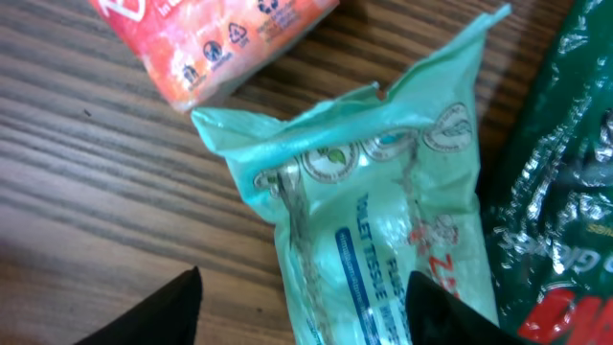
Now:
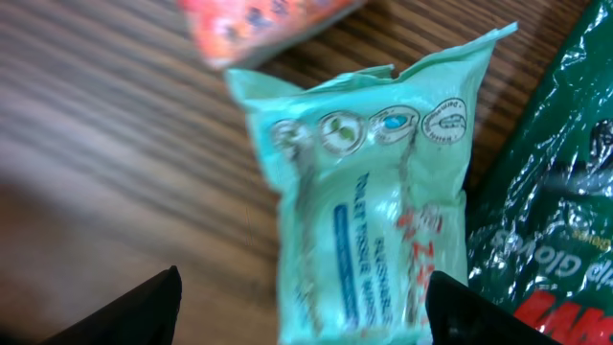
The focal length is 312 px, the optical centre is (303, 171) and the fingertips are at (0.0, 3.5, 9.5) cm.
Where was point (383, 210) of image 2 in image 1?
[390, 228]
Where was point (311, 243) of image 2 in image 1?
[316, 272]
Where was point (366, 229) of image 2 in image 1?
[374, 251]
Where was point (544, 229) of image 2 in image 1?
[556, 226]
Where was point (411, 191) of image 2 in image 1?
[419, 203]
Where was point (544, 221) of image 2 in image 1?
[556, 218]
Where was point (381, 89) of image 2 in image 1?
[369, 114]
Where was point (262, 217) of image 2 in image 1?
[258, 245]
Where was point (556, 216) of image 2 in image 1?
[568, 211]
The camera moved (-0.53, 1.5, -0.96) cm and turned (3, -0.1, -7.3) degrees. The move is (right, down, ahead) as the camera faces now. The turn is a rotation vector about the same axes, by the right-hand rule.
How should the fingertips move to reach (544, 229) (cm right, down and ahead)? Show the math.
Match in image 1: (556, 226)
Lens distortion: small
Corrected for the turn = (556, 226) rotated by (-3, 0.1, 7.3) degrees = (550, 275)
Disparity in y = 275 - 229 = 46 px
Pixels from centre = 275 - 171 = 104 px
Depth = (focal length * move down - pixels from centre * move ahead) / disparity = (312 * 1.5 - 104 * (-0.96)) / 46 = (468 - (-99.84)) / 46 = 567.84 / 46 = 12.3 cm
Right of the camera = (x - centre x) * depth / focal length = (544 - 303) * 12.3 / 312 = 9.5 cm
Down from the camera = (y - centre y) * depth / focal length = (229 - 171) * 12.3 / 312 = 2.3 cm
From the fingertips = (right, down, depth) - fingertips = (9.5, 2.3, 12.3) - (0.0, 3.5, 9.5) = (9.5, -1.2, 2.8) cm
Would closing now pinch that exact spot? no
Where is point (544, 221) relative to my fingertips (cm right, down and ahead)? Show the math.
Match in image 1: (556, 218)
Lens distortion: small
Corrected for the turn = (556, 218) rotated by (-3, 0.1, 7.3) degrees = (551, 267)
Disparity in y = 267 - 221 = 46 px
Pixels from centre = 267 - 171 = 96 px
Depth = (focal length * move down - pixels from centre * move ahead) / disparity = (312 * 1.5 - 96 * (-0.96)) / 46 = (468 - (-92.16)) / 46 = 560.16 / 46 = 12.2 cm
Right of the camera = (x - centre x) * depth / focal length = (544 - 303) * 12.2 / 312 = 9.4 cm
Down from the camera = (y - centre y) * depth / focal length = (221 - 171) * 12.2 / 312 = 2.0 cm
From the fingertips = (right, down, depth) - fingertips = (9.4, 2.0, 12.2) - (0.0, 3.5, 9.5) = (9.4, -1.5, 2.7) cm
Would closing now pinch that exact spot? no
